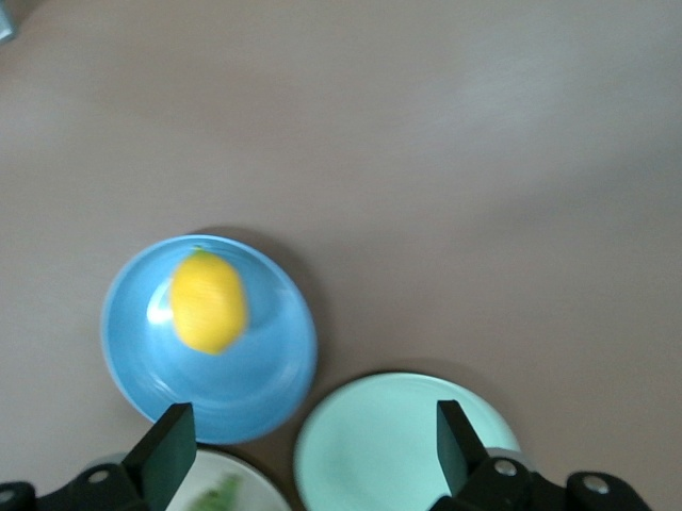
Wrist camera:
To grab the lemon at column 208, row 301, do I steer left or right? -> For the lemon at column 208, row 301, it's left.
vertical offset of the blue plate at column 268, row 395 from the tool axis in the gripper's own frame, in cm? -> The gripper should go 9.4 centimeters down.
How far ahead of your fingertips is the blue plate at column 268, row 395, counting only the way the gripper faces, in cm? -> 21.0 centimeters from the fingertips.
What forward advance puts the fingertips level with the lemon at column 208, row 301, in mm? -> The lemon at column 208, row 301 is 159 millimeters ahead.
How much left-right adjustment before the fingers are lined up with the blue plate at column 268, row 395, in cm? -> 5.8 centimeters left or so.
